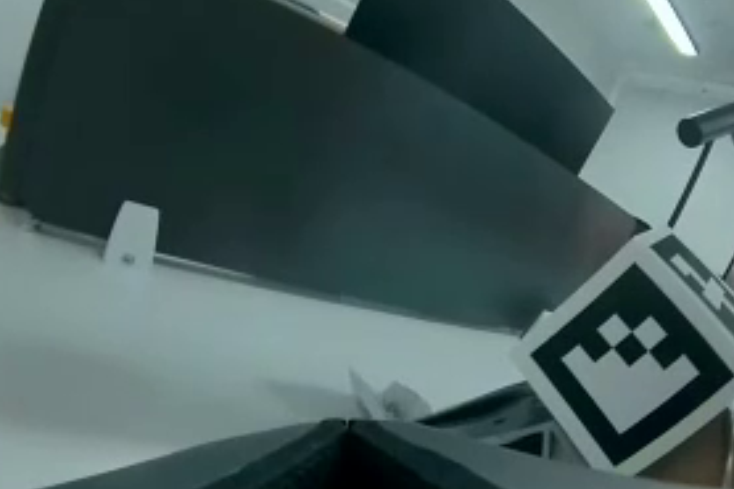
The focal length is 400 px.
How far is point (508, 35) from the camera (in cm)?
55.9
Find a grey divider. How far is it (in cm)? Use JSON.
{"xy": [291, 159], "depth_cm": 35.4}
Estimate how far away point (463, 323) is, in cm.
53.0
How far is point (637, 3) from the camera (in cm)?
309.5
